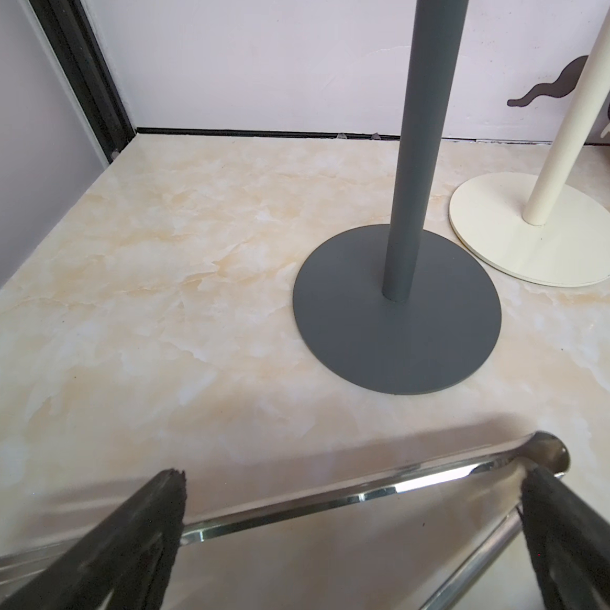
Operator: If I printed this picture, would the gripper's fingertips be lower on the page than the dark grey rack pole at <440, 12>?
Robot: yes
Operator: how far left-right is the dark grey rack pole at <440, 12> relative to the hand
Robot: right 3.4 cm
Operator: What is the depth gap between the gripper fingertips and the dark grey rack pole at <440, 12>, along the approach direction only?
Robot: approx. 9.6 cm
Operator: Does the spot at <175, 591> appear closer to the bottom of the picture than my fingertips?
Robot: yes
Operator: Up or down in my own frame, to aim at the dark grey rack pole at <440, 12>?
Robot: up
